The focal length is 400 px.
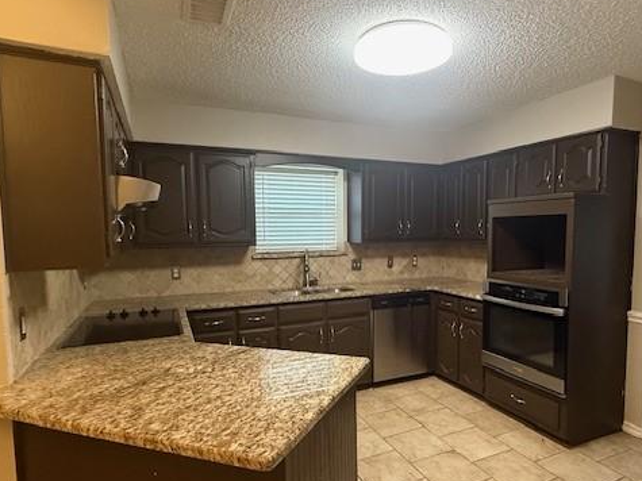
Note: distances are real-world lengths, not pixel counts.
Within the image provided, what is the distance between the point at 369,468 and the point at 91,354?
175 centimetres

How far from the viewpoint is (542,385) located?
2713 mm

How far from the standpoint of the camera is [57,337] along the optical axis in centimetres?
234

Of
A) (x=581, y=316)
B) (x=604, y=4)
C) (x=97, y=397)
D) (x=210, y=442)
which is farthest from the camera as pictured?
(x=581, y=316)

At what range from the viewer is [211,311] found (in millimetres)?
3277

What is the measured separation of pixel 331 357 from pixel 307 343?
73.1 inches

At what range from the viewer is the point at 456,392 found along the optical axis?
3592mm

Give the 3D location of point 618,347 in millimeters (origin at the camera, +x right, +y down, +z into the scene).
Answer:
(2225, 803, 2754)

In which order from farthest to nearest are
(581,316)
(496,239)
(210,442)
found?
1. (496,239)
2. (581,316)
3. (210,442)

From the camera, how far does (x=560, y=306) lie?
258 cm

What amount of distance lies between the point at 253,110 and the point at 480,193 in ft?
7.47

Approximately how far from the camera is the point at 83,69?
1717mm

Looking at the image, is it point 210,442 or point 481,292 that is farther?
point 481,292

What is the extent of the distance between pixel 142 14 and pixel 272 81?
103 cm

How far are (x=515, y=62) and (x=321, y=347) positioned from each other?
267 cm

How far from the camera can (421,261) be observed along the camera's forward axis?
469cm

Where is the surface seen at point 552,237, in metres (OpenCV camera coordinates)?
(1.99, -0.03, 3.28)

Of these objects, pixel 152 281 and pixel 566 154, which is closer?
pixel 566 154

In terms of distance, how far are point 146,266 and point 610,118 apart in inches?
151

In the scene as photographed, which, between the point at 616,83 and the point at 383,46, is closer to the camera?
the point at 383,46

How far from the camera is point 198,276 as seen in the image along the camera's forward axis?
151 inches

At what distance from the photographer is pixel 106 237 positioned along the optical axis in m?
1.72

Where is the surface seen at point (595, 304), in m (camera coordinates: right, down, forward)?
(1.95, 0.46, 2.65)
